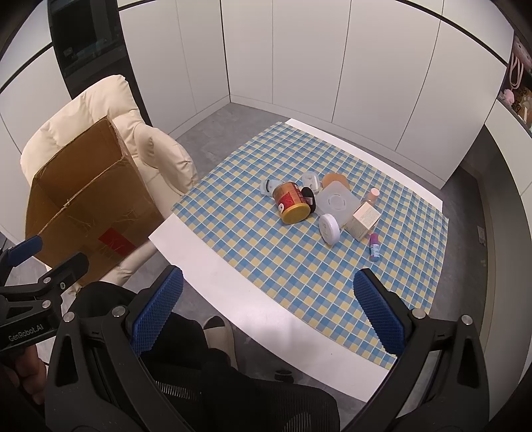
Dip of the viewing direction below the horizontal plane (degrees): 58
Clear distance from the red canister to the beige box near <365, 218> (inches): 3.0
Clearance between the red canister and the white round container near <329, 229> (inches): 1.0
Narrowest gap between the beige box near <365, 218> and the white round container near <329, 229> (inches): 1.4
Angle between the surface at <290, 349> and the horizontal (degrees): 0
